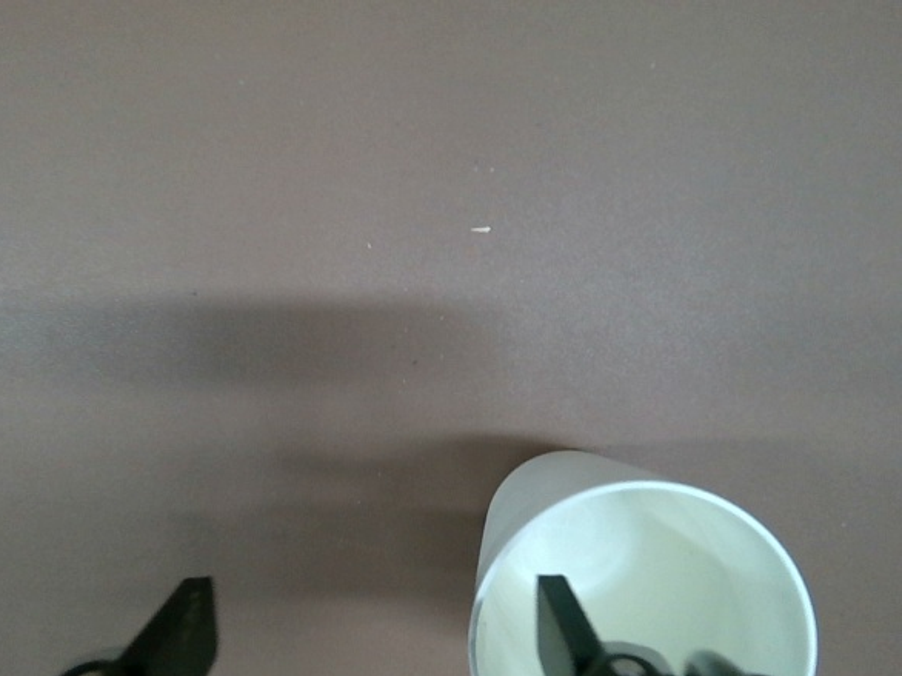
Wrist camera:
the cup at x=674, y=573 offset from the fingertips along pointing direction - 2cm
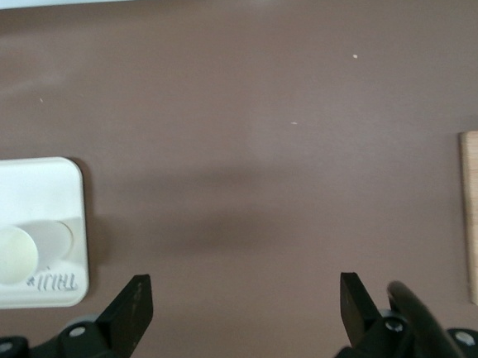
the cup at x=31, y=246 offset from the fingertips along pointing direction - 23cm
